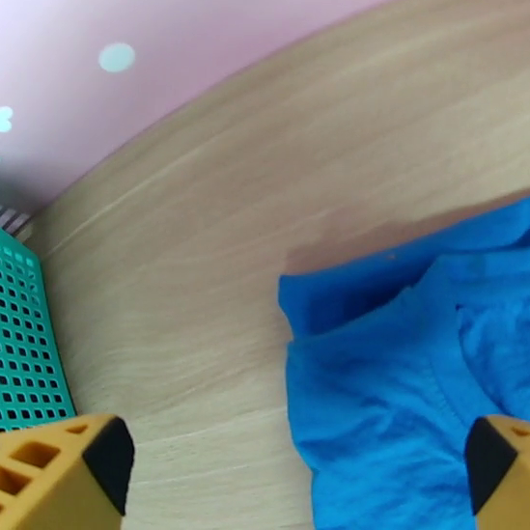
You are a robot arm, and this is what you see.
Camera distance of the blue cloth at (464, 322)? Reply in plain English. The blue cloth appears at a camera distance of 16.3 cm.
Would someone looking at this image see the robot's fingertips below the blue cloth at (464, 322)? Yes.
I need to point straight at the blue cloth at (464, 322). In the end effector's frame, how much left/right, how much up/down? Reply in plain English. The in-plane displacement from the gripper axis to the blue cloth at (464, 322) amounts to 7.2 cm to the right and 2.1 cm down.
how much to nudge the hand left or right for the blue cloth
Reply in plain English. To be in line with the blue cloth, the fingertips should slide 7.2 cm to the right.
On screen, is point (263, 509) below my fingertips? Yes.
